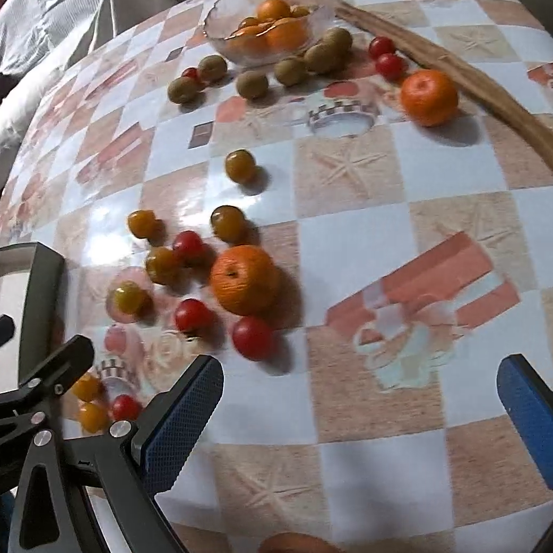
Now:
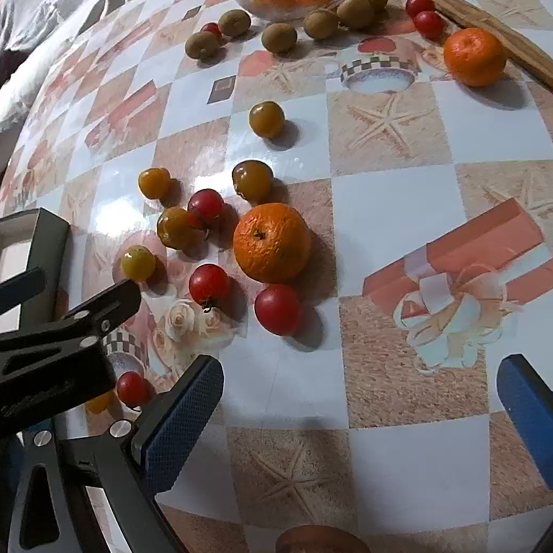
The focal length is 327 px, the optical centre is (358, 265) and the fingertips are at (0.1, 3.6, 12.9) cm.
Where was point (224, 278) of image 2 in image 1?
[204, 311]
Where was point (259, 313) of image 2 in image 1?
[236, 341]
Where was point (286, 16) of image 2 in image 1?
[259, 62]
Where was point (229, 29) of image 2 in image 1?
[207, 75]
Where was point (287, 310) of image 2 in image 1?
[259, 339]
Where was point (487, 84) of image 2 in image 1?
[442, 122]
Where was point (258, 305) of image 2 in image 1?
[234, 334]
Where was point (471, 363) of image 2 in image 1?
[425, 383]
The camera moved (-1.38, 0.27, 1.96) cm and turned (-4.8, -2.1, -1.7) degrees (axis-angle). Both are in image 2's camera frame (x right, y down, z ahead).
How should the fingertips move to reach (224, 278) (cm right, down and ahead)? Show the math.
In image 1: (204, 311)
Lens distortion: too large to triangulate
Estimated depth ≈ 15.1 cm
Right of the camera ≈ -6.6 cm
Down from the camera ≈ 0.7 cm
From the fingertips = (right, down, depth) - fingertips = (-6.6, 0.7, 15.1) - (0.1, 3.6, 12.9) = (-6.7, -2.9, 2.2) cm
Would the fingertips close on that exact spot? no
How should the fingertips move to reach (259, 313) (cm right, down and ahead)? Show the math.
In image 1: (236, 341)
Lens distortion: too large to triangulate
Estimated depth ≈ 14.0 cm
Right of the camera ≈ -4.4 cm
Down from the camera ≈ 2.1 cm
From the fingertips = (right, down, depth) - fingertips = (-4.4, 2.1, 14.0) - (0.1, 3.6, 12.9) = (-4.5, -1.5, 1.1) cm
Would the fingertips close on that exact spot? maybe
